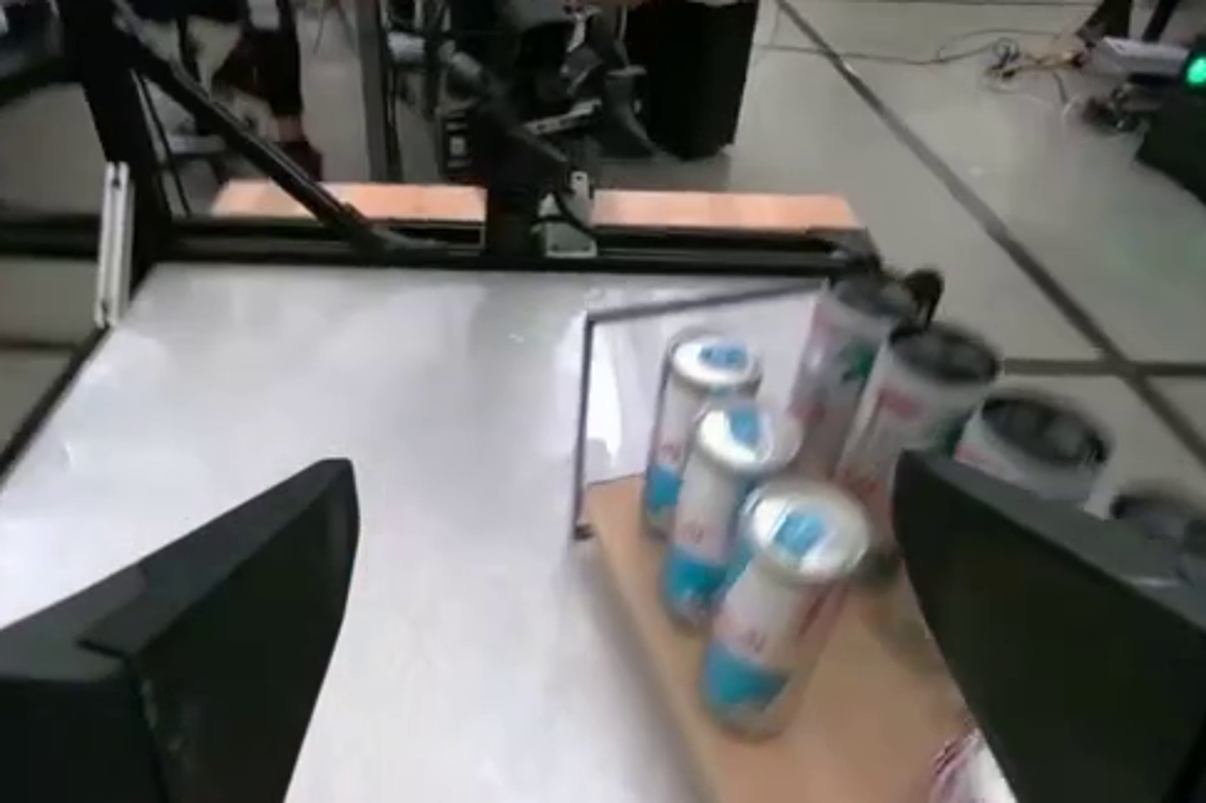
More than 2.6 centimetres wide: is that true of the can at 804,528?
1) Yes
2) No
1) Yes

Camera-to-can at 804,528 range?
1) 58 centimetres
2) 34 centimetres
2) 34 centimetres

